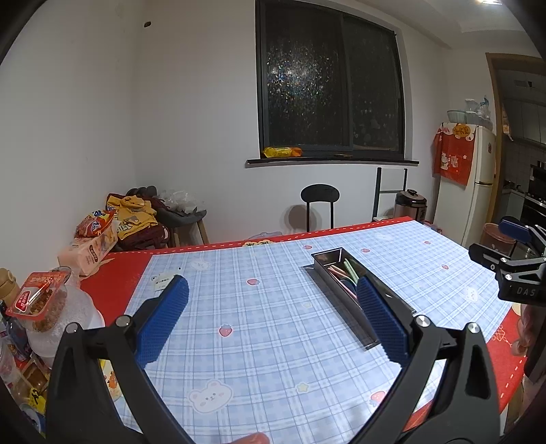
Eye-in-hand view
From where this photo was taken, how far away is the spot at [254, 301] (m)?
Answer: 0.43 metres
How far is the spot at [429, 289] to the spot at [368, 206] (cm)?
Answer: 136 centimetres
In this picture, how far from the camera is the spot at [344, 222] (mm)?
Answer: 1650 millimetres
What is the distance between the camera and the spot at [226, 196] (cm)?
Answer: 136 centimetres
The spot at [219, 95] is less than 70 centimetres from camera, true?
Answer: no
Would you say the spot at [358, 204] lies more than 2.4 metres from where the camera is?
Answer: no
